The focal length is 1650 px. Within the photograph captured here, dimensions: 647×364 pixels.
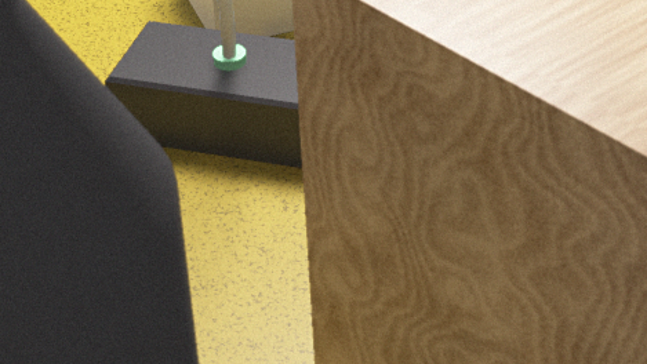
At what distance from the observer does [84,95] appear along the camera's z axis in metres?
0.35

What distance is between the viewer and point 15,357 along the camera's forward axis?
34.6 centimetres

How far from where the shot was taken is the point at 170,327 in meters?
0.38

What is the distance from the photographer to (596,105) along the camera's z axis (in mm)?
451

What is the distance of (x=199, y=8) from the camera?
87.0 cm

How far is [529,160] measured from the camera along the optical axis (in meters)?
0.47

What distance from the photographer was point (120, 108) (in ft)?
1.22
